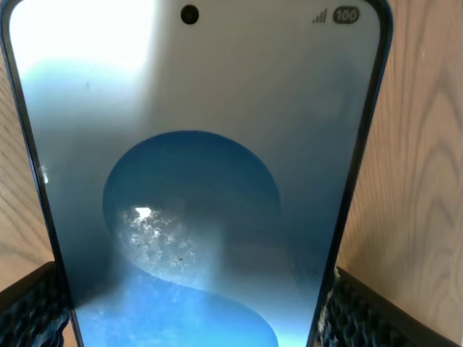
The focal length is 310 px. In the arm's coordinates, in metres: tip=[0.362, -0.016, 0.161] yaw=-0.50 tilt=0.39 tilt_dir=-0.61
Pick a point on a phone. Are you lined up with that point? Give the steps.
Phone: pixel (195, 145)
Going straight down, the gripper lands at: (194, 284)
Gap right in the picture: about -0.001 m
Gap up in the picture: about 0.047 m
Picture right, in the arm's axes = (cos(yaw), sin(yaw)) = (cos(-0.50), sin(-0.50)) = (0.878, -0.479)
Picture up, in the arm's axes = (-sin(yaw), cos(yaw)) = (0.479, 0.878)
Move = gap right * picture right + gap up * picture up = -0.001 * (0.878, -0.479) + 0.047 * (0.479, 0.878) = (0.022, 0.042) m
New position = tip + move = (0.362, -0.016) + (0.022, 0.042) = (0.384, 0.026) m
Length of the move = sqrt(0.022^2 + 0.042^2) = 0.047 m
Lined up (within 0.02 m)? 0.047 >= 0.02, so no
